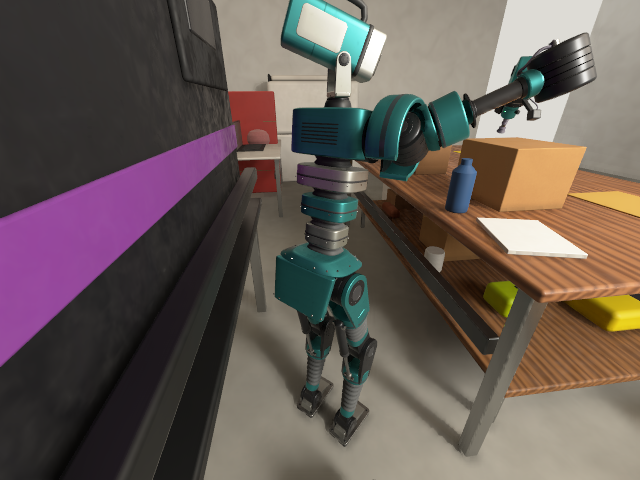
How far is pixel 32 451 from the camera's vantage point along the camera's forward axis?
0.233 metres

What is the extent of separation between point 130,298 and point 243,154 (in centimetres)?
313.8

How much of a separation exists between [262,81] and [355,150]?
5.318m

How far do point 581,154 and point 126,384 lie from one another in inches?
61.79

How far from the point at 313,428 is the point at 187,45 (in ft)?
4.698

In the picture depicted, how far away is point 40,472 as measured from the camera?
0.783 feet

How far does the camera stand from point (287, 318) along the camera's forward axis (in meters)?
1.816

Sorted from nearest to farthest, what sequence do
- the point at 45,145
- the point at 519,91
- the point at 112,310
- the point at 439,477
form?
the point at 45,145 → the point at 112,310 → the point at 519,91 → the point at 439,477

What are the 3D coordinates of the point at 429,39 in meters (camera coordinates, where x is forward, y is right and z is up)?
(5.075, 2.047, 3.749)

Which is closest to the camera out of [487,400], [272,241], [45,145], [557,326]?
[45,145]

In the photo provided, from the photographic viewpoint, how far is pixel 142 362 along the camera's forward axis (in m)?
0.331

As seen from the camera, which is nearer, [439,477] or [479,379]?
[439,477]

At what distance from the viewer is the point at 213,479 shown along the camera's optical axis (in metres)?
1.038

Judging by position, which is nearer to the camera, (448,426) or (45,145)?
(45,145)

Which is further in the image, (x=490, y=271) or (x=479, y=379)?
(x=490, y=271)

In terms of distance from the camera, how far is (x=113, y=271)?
35.2 centimetres

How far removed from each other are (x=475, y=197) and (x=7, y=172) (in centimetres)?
147.8

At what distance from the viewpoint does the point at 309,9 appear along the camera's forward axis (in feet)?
1.870

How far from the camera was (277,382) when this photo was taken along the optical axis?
4.588 feet

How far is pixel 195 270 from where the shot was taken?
515 mm

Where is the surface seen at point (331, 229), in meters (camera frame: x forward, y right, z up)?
(0.766, 0.032, 0.030)

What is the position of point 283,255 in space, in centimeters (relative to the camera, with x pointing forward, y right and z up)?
(82.2, -11.0, -4.7)

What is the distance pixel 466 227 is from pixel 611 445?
1.123 meters
